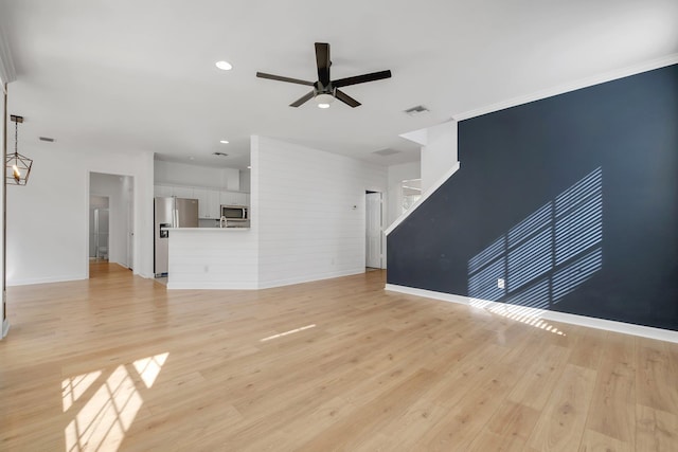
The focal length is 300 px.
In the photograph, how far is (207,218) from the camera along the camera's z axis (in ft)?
25.5

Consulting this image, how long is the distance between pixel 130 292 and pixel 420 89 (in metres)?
5.61

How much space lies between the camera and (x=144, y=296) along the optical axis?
16.0 ft

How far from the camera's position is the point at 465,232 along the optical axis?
447cm

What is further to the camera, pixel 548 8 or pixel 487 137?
pixel 487 137

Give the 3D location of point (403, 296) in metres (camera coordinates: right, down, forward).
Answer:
(1.05, 1.16, 4.89)

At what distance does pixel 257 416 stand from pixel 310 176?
4.97 meters

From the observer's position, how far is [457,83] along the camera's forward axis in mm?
3512

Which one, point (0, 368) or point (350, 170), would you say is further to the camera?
point (350, 170)

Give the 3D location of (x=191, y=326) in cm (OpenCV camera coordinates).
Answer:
(-170, 116, 343)

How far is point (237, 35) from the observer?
2.62 metres

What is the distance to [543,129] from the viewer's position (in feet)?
12.5

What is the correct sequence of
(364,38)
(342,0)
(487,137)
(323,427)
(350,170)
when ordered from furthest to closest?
(350,170) > (487,137) > (364,38) > (342,0) > (323,427)

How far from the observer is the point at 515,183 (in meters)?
4.02

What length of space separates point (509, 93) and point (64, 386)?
530 cm

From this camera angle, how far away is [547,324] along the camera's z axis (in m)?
3.53

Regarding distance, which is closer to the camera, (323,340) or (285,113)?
(323,340)

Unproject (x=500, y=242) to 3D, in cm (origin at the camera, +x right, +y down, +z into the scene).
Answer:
(224, 23, 414)

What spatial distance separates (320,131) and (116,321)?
158 inches

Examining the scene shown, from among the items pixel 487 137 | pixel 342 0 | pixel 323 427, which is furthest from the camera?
pixel 487 137

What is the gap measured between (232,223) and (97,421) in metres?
6.27

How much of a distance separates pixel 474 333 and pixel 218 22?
3.84 m

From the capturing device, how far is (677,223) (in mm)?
3000
